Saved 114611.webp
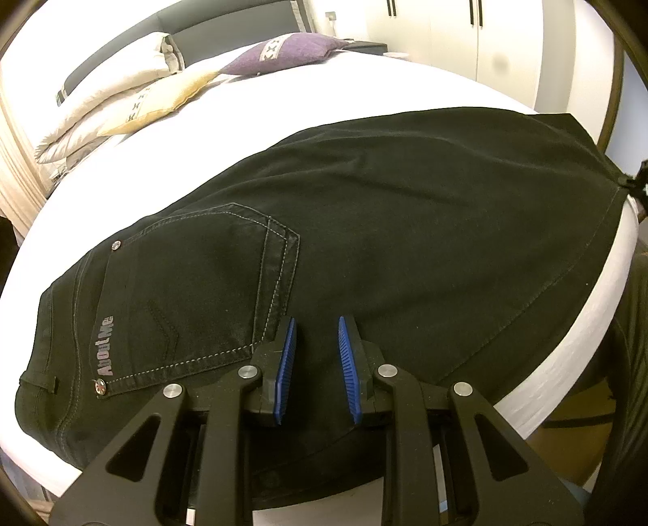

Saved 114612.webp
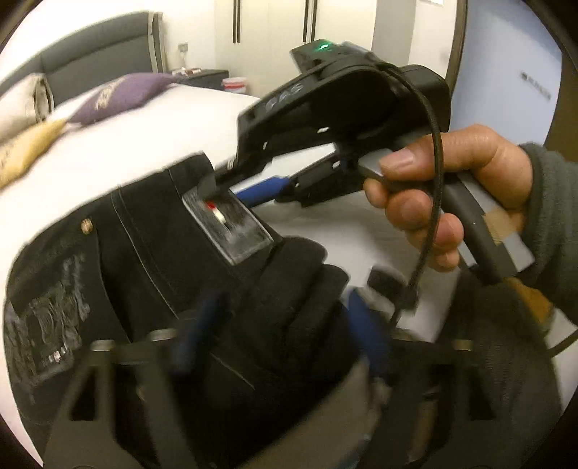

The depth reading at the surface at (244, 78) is 160.7cm.
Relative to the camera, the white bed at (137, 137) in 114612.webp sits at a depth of 40.7cm.
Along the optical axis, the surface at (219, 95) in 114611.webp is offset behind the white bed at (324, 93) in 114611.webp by 22.3cm.
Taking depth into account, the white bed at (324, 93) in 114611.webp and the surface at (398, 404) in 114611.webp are 60.2cm apart.
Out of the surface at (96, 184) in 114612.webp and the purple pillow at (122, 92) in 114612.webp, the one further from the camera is the purple pillow at (122, 92) in 114612.webp.
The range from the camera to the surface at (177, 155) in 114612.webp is 32.5cm.
